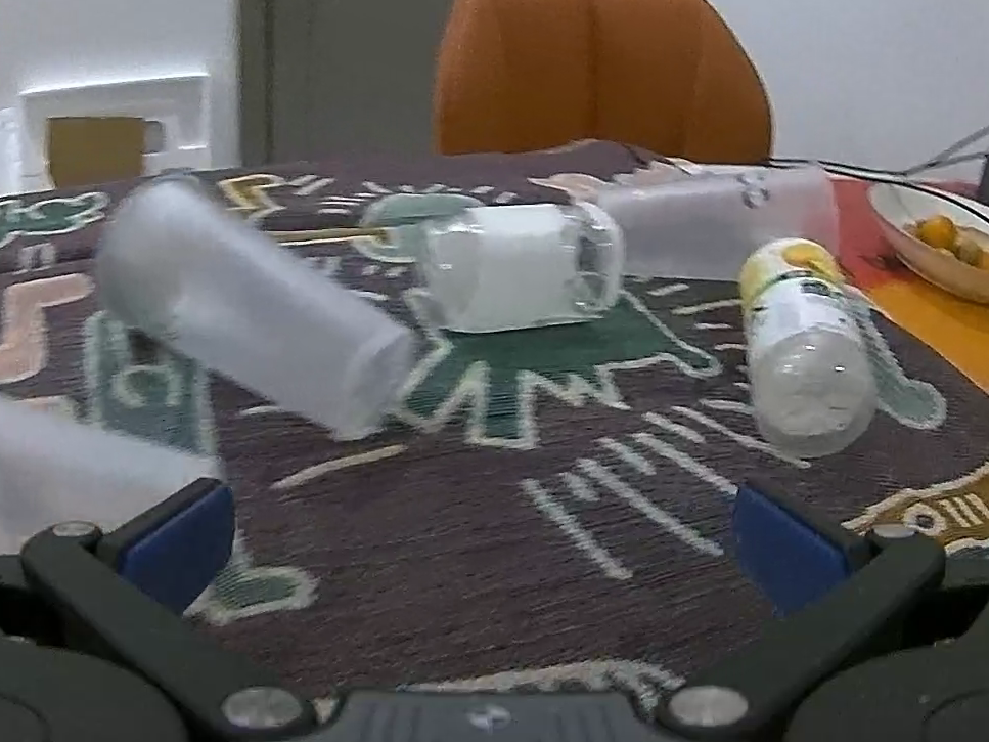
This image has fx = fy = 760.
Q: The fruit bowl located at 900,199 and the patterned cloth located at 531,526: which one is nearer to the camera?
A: The patterned cloth
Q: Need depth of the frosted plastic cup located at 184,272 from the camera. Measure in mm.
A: 323 millimeters
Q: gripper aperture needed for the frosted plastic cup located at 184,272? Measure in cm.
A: 6.5 centimeters
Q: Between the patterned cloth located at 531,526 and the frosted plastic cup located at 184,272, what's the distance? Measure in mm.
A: 186 millimeters
